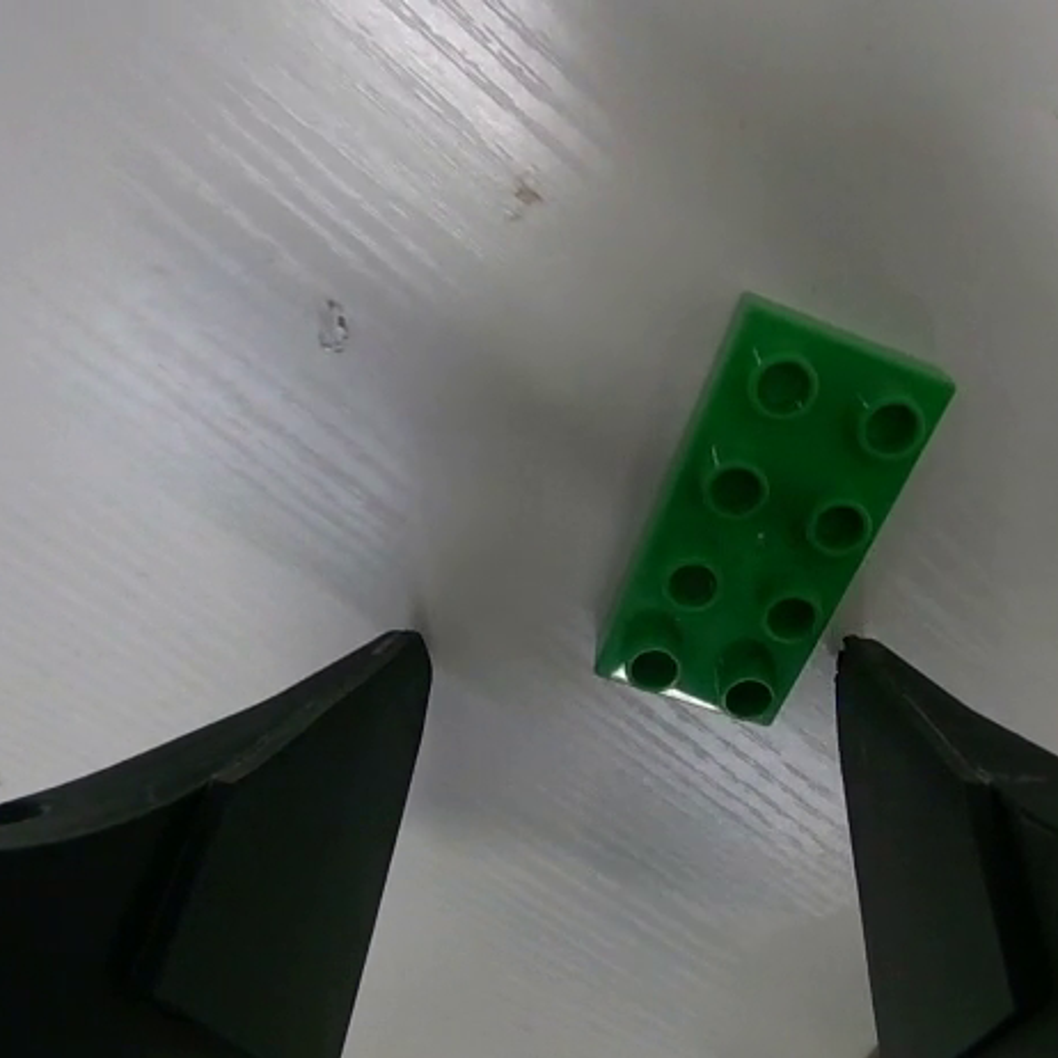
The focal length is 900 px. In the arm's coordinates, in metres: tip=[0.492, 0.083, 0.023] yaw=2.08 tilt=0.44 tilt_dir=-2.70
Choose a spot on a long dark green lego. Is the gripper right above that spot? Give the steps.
Long dark green lego: pixel (814, 422)
Spot straight below the gripper: (616, 658)
Gap right in the picture ≈ 0.028 m
Gap up in the picture ≈ 0.043 m
Picture right, in the arm's axes = (cos(yaw), sin(yaw)) = (cos(2.08), sin(2.08)) = (-0.487, 0.873)
Picture up, in the arm's axes = (-sin(yaw), cos(yaw)) = (-0.873, -0.487)
Move = gap right * picture right + gap up * picture up = 0.028 * (-0.487, 0.873) + 0.043 * (-0.873, -0.487) = (-0.051, 0.004) m
New position = tip + move = (0.492, 0.083) + (-0.051, 0.004) = (0.441, 0.087) m
Length of the move = sqrt((-0.051)^2 + 0.004^2) = 0.051 m
Lined up (within 0.02 m)? 0.051 >= 0.02, so no
